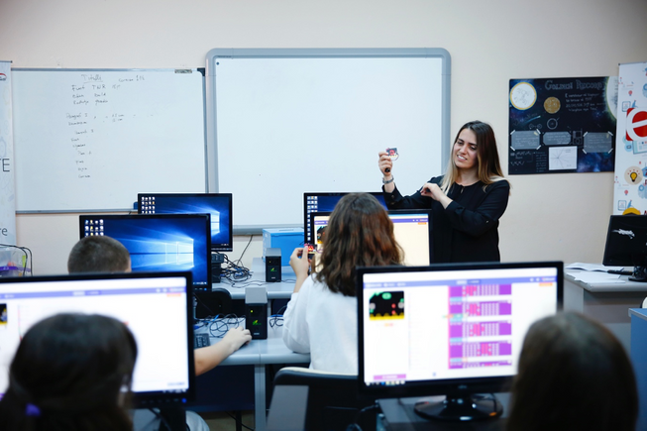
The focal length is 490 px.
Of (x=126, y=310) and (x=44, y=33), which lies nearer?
(x=126, y=310)

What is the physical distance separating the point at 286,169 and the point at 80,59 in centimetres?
185

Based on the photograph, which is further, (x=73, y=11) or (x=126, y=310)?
(x=73, y=11)

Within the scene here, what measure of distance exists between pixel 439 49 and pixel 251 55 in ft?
5.13

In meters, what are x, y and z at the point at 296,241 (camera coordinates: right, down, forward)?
(-0.17, 0.17, 3.19)

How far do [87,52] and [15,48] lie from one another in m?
0.55

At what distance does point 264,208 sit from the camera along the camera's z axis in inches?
162

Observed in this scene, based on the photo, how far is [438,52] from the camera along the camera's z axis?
4.11 meters

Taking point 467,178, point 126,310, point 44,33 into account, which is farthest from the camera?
point 44,33

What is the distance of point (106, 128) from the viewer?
13.1 ft

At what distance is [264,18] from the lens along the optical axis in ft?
13.1

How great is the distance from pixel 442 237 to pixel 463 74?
2.15 meters

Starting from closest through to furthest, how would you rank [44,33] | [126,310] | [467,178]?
[126,310]
[467,178]
[44,33]

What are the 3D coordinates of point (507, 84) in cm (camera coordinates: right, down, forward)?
(158, -112, 422)

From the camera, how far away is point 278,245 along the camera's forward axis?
3205 mm

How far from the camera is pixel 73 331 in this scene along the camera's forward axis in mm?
715

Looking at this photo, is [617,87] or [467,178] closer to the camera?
[467,178]

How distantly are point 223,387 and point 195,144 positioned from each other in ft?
6.86

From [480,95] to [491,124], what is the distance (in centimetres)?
27

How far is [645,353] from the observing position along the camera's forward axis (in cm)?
212

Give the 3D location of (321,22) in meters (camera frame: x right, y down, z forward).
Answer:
(-0.02, -1.59, 4.05)

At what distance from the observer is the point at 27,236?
13.1ft

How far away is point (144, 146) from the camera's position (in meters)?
4.02
